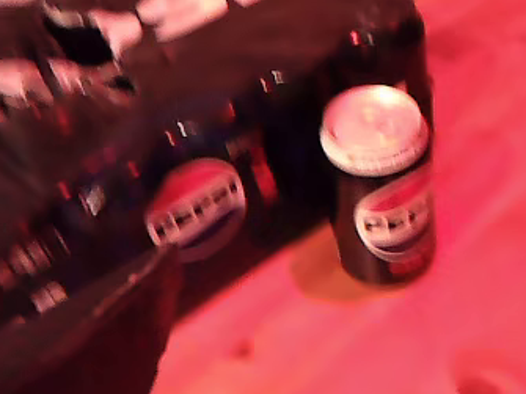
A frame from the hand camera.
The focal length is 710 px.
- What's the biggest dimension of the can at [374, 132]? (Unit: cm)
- Approx. 12.1cm.
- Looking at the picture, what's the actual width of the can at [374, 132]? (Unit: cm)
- Approx. 5.1cm.
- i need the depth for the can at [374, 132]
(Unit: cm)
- Approx. 38.5cm.
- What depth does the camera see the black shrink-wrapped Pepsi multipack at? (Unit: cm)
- Approx. 40.2cm.
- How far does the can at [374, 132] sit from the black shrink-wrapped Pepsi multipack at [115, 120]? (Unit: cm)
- Approx. 14.7cm.
